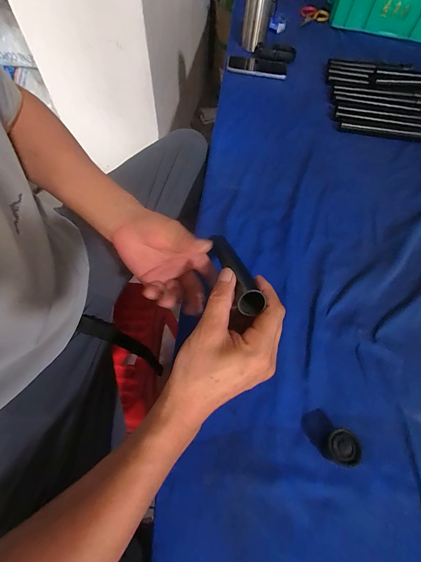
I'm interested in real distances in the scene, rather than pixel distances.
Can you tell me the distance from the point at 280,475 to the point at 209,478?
0.076 metres

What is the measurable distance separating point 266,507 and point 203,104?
203.9cm

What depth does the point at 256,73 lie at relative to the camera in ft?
2.303

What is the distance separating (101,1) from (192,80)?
1002mm

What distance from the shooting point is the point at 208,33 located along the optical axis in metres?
1.606

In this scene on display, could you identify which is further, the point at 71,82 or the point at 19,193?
the point at 71,82

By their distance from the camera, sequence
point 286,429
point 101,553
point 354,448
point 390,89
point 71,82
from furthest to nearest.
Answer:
1. point 71,82
2. point 390,89
3. point 286,429
4. point 354,448
5. point 101,553

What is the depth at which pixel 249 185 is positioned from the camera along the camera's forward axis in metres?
0.506

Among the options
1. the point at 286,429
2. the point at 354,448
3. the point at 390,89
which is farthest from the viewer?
the point at 390,89

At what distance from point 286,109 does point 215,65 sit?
1.345 metres

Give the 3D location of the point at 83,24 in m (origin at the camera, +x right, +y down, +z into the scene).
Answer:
(-0.410, -0.832, 0.879)

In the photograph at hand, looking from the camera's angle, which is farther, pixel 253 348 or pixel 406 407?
pixel 406 407

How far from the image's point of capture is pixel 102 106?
104.7cm

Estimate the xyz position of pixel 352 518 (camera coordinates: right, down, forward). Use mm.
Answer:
(148, 246, 271)

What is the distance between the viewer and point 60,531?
200 millimetres

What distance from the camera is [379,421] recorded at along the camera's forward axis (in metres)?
0.311

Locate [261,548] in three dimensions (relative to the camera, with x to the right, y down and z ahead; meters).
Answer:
(0.049, 0.257, 0.256)

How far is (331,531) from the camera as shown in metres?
0.266

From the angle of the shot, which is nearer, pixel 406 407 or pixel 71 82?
pixel 406 407

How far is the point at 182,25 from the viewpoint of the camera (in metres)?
1.193

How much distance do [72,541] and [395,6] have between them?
1.407 m

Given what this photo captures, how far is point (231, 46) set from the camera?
759 mm

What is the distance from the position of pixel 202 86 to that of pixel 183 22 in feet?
1.827
